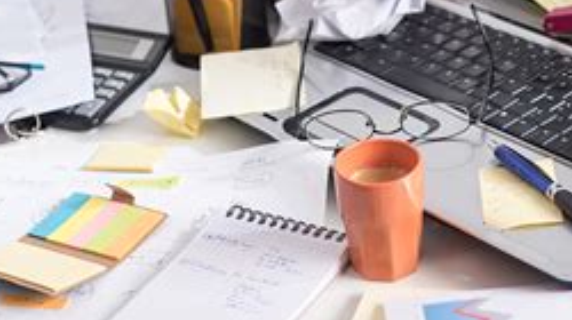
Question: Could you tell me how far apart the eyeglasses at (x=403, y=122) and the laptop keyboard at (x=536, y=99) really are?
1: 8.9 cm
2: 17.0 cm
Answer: 1: 8.9 cm

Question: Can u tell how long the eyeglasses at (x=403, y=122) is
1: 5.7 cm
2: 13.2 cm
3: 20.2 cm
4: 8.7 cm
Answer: 2: 13.2 cm

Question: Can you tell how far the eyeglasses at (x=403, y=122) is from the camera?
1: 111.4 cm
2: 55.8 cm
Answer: 1: 111.4 cm

